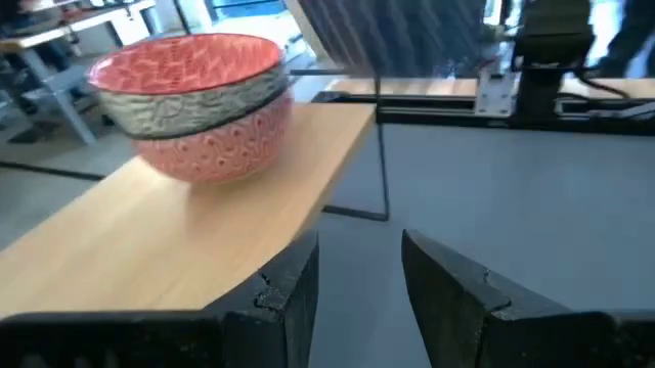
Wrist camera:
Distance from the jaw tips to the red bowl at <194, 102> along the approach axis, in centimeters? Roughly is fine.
8
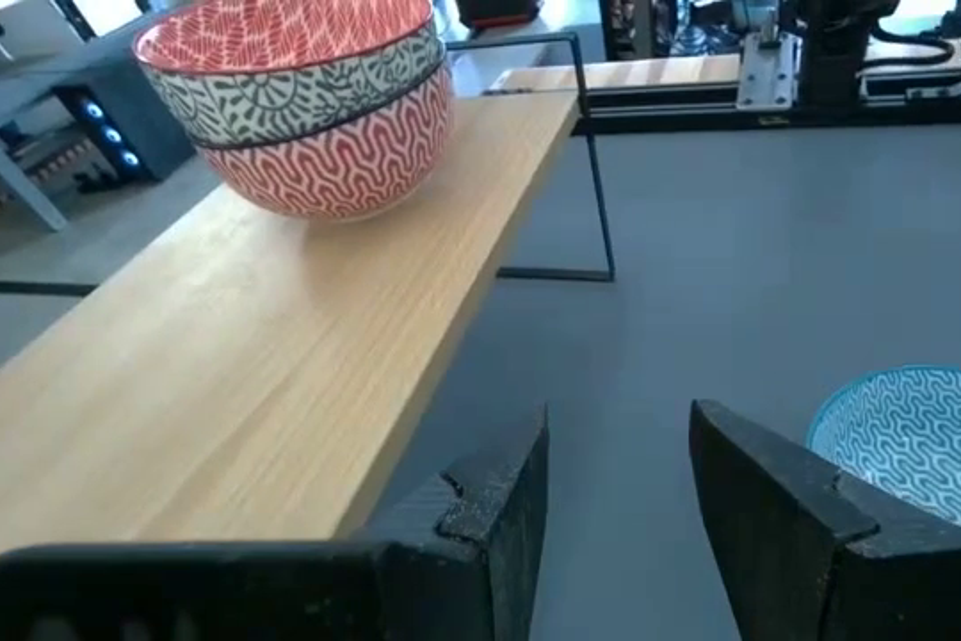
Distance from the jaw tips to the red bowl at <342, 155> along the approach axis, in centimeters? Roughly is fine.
14
